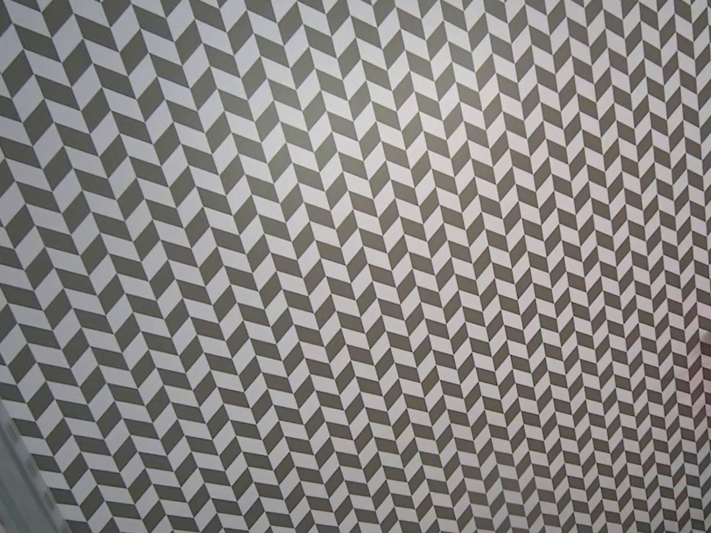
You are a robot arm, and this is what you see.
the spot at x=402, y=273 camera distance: 526 millimetres
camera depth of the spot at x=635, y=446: 573 millimetres
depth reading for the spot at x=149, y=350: 518 millimetres
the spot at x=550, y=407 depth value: 559 millimetres
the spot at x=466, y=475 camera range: 562 millimetres
